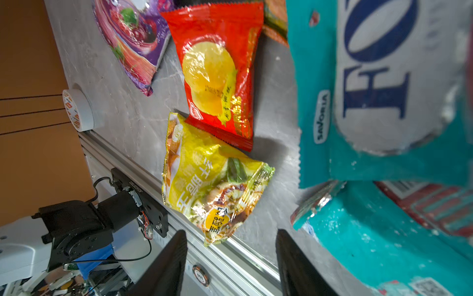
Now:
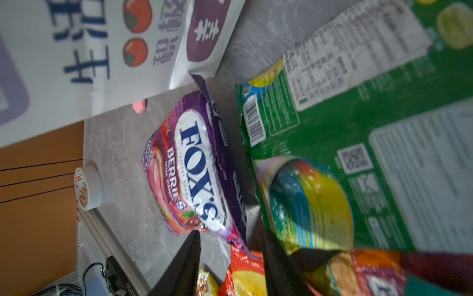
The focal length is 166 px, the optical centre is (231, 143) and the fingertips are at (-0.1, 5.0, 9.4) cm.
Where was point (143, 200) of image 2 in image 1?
[119, 86]
